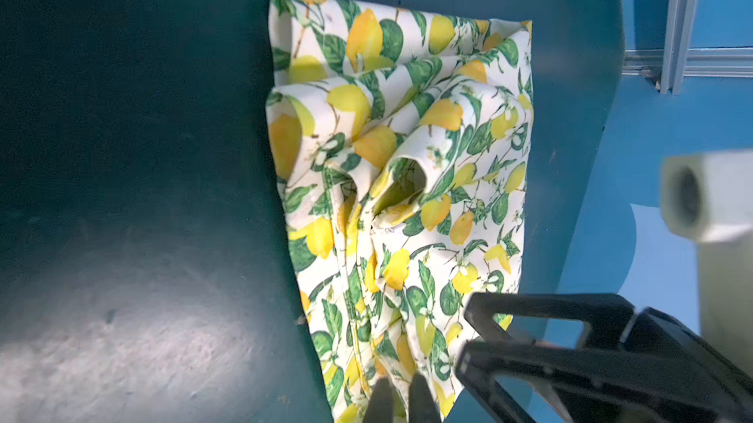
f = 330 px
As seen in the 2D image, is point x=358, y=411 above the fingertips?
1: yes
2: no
2
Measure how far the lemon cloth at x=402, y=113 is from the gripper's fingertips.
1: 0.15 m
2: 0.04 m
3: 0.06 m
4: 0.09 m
4
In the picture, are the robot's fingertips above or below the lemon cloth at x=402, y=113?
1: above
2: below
2
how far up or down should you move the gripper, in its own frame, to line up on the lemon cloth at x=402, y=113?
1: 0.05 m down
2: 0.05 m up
2
